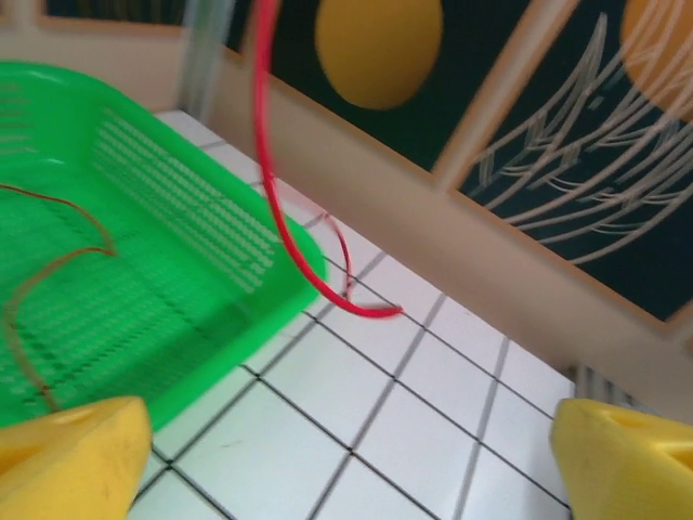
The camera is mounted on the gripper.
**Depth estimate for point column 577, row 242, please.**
54.1 centimeters

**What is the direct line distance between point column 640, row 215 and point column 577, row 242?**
7.3 centimeters

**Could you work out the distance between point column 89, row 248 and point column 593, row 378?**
62.7 centimeters

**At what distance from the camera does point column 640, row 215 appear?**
49.7 centimeters

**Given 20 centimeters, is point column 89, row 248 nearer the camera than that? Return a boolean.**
false

